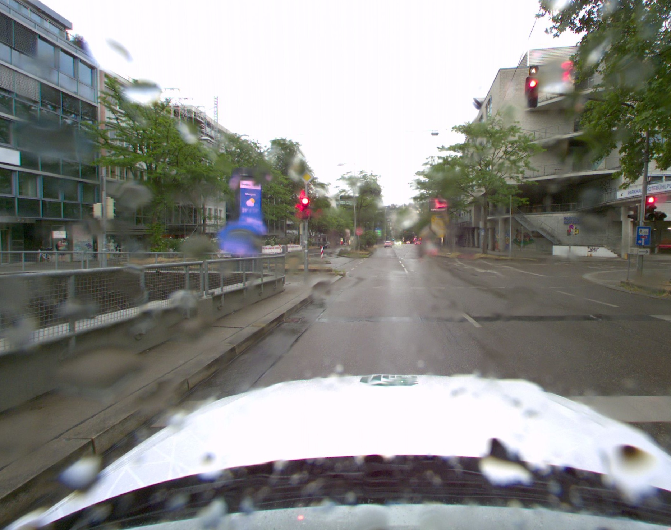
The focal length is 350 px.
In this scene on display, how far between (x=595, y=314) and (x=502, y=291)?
373cm

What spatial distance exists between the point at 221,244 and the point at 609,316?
37121mm

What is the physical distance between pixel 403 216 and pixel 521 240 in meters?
15.3

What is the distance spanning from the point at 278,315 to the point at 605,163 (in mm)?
41447

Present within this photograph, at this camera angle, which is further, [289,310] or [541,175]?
[541,175]

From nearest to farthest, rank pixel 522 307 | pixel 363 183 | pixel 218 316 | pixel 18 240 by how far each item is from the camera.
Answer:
1. pixel 218 316
2. pixel 522 307
3. pixel 18 240
4. pixel 363 183

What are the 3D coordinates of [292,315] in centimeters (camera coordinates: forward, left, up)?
(793, 88, -108)

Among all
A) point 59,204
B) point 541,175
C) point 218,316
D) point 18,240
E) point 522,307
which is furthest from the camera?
point 541,175

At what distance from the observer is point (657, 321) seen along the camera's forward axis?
5.95m

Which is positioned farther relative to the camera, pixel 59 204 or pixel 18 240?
pixel 18 240

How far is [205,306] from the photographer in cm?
639

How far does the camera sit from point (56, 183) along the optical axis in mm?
30653

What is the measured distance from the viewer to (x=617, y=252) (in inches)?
1191

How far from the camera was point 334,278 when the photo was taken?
15.3 meters

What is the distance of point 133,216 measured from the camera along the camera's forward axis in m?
35.6

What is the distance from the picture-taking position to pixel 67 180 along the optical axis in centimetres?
2860

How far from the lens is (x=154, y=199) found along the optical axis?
3031cm

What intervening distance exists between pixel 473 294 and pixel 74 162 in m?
31.2

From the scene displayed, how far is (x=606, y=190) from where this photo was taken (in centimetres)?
3369

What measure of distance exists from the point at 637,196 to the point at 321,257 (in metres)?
25.6

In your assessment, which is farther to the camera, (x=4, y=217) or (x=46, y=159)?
(x=46, y=159)

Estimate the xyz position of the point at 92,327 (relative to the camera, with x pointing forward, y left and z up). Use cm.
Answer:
(419, 254, -64)

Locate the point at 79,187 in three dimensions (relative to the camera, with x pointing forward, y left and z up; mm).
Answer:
(29523, 19256, 5966)
